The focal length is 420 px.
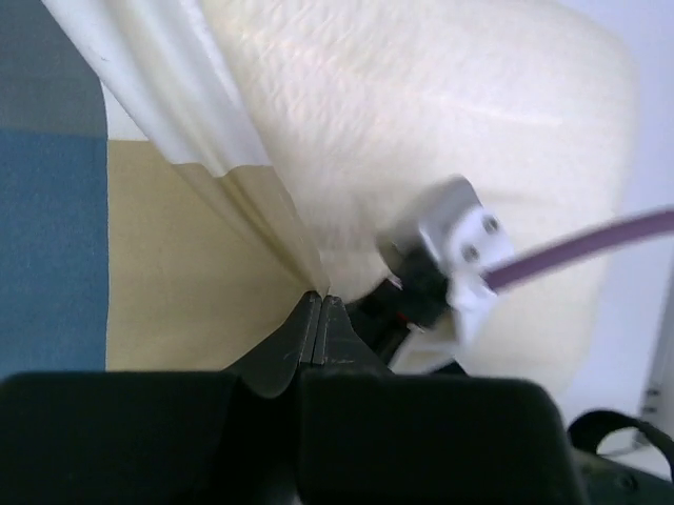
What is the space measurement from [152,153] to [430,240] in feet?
0.59

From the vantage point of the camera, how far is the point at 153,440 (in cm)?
3.1

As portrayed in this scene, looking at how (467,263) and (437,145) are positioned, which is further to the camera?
(437,145)

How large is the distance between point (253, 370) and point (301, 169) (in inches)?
8.39

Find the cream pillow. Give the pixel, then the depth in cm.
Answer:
(442,95), 31.1 cm

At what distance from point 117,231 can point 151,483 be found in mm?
234

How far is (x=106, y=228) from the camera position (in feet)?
0.76

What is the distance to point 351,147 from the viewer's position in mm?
285

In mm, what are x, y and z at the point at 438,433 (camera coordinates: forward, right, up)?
(31, 8, -13)

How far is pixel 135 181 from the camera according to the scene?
235mm

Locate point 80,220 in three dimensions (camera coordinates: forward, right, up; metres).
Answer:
(0.226, -0.141, 0.020)

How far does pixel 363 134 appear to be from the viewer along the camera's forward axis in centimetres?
28.7

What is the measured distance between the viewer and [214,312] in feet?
0.84

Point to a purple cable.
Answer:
(590, 245)

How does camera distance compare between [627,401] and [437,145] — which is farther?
[627,401]

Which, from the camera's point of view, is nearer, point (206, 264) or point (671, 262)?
point (206, 264)

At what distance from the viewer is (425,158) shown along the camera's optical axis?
1.024 ft

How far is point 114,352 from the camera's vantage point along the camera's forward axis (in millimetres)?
236
